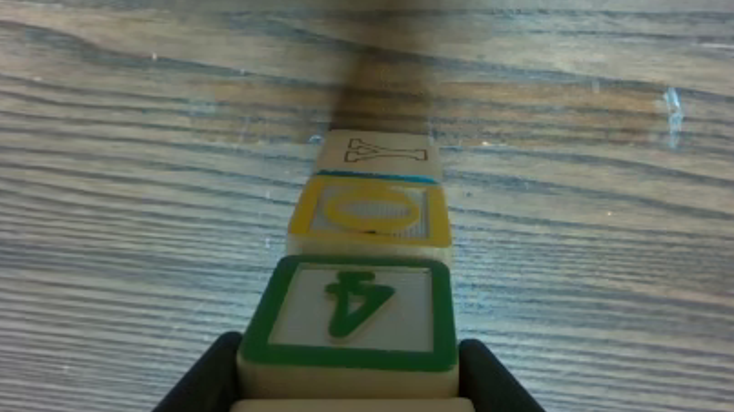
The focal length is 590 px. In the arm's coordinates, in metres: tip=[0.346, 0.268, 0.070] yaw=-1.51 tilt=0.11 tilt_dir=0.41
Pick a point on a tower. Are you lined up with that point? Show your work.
Tower: pixel (370, 214)
Spot straight below the gripper: (381, 189)
Gap right in the image ~ -0.001 m
Gap up in the image ~ 0.015 m (as if seen from straight overhead; perspective puts the point's pixel below the landing spot)
Image right, in the arm's axes = (cos(yaw), sin(yaw)) = (cos(-1.51), sin(-1.51)) = (0.061, -0.998)
Image up, in the arm's axes = (-sin(yaw), cos(yaw)) = (0.998, 0.061)
Move = gap right * image right + gap up * image up = -0.001 * (0.061, -0.998) + 0.015 * (0.998, 0.061) = (0.015, 0.002) m
Target = tip + move = (0.346, 0.268) + (0.015, 0.002) = (0.361, 0.270) m
Length of the move = sqrt(0.015**2 + 0.002**2) = 0.015 m
Lined up (within 0.02 m)? 0.015 < 0.02, so yes
